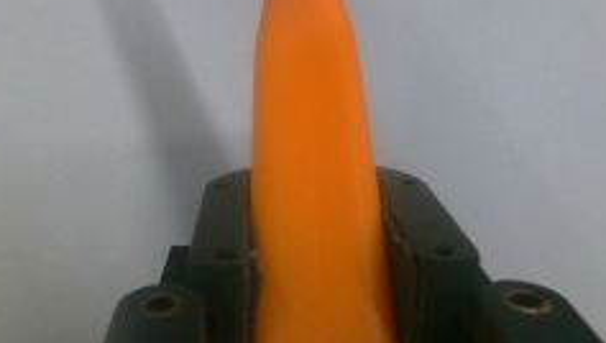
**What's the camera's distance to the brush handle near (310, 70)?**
about 94 millimeters

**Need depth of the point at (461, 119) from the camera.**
about 205 millimeters

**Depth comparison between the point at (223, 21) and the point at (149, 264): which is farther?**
the point at (223, 21)

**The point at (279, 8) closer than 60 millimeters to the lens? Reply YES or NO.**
NO

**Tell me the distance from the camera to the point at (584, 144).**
about 214 millimeters

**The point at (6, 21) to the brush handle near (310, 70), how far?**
about 131 millimeters

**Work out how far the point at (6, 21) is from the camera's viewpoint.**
about 175 millimeters

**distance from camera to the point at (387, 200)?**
about 93 millimeters

